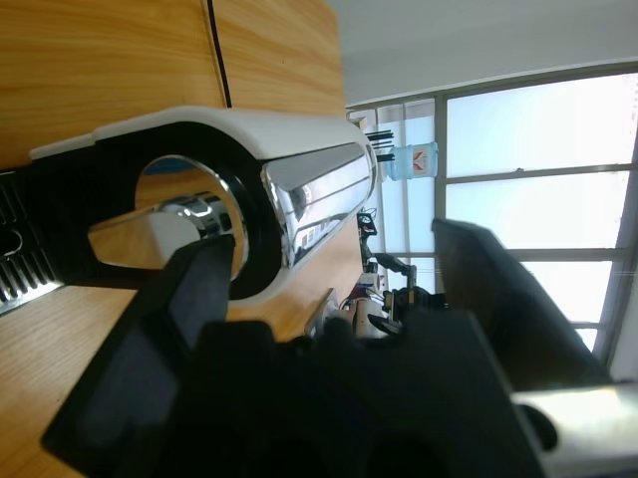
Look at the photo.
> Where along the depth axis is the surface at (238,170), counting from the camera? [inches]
About 5.1 in from the camera.
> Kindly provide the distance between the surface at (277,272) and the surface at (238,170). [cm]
I get 5.0 cm.
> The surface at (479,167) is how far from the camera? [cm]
I'd say 234.3 cm.
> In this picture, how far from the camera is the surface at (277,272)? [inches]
Somewhere near 5.7 in.
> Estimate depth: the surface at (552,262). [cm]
Estimated at 240.0 cm.
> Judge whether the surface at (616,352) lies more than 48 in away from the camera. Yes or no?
Yes
